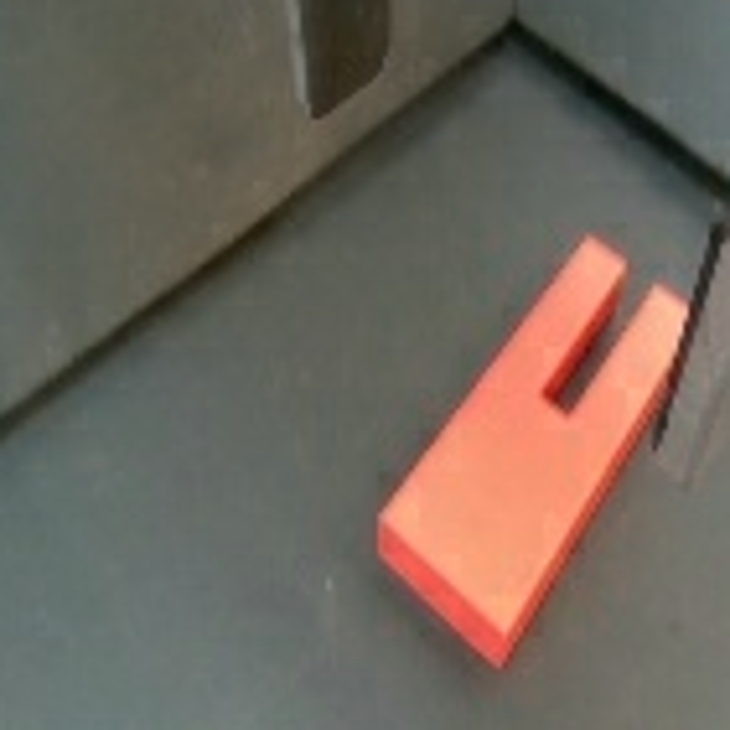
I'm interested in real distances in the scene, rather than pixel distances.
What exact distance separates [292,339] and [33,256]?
7.4 centimetres

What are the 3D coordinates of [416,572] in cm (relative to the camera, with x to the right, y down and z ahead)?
(1.3, 3.9, 20.3)

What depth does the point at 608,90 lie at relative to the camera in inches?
12.24

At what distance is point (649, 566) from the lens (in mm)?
211

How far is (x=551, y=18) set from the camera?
0.31m

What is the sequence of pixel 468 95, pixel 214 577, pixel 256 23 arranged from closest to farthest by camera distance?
pixel 214 577 → pixel 256 23 → pixel 468 95

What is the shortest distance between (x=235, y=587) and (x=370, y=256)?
97 mm

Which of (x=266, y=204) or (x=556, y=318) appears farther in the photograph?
(x=266, y=204)

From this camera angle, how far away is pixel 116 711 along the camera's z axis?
0.20 metres

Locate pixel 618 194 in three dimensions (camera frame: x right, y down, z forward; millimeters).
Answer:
(91, -46, 283)

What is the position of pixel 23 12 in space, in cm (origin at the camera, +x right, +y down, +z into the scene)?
(-9.3, -7.3, 23.4)

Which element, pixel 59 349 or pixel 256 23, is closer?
pixel 59 349

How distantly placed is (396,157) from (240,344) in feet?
0.27

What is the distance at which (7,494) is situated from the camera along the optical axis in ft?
0.75

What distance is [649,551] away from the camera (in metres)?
0.21

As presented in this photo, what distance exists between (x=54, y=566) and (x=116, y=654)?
0.03m

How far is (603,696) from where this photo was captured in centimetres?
19.5

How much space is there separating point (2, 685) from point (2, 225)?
0.303 feet

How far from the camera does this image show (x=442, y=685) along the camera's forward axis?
0.20m

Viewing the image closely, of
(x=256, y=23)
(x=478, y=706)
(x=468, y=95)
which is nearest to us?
(x=478, y=706)

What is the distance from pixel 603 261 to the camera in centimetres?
24.6

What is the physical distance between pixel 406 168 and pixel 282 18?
2.23 inches

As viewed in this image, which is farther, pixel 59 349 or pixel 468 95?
pixel 468 95
